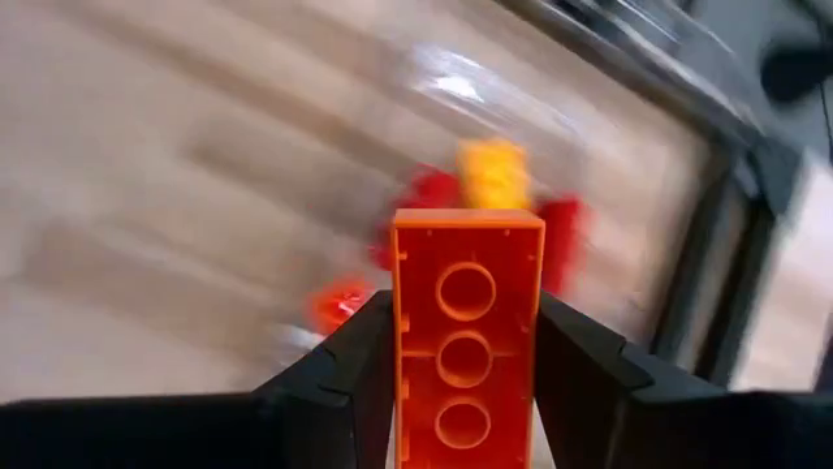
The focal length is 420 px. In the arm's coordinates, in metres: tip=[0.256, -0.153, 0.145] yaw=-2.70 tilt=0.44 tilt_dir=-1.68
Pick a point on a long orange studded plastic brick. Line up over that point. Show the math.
Long orange studded plastic brick: at (467, 341)
Going straight down, the gripper lands at: (465, 306)
Gap right in the picture: about -0.005 m
Gap up in the picture: about -0.004 m
Picture right, in the arm's axes = (cos(yaw), sin(yaw)) = (cos(-2.70), sin(-2.70)) = (-0.904, -0.427)
Picture up, in the arm's axes = (-sin(yaw), cos(yaw)) = (0.427, -0.904)
Move = gap right * picture right + gap up * picture up = -0.005 * (-0.904, -0.427) + (-0.004) * (0.427, -0.904) = (0.003, 0.006) m
Goal = tip + move = (0.256, -0.153) + (0.003, 0.006) = (0.259, -0.147) m
Distance to move = sqrt(0.003^2 + 0.006^2) = 0.007 m
Lined up already (within 0.02 m)? 0.007 < 0.02, so yes
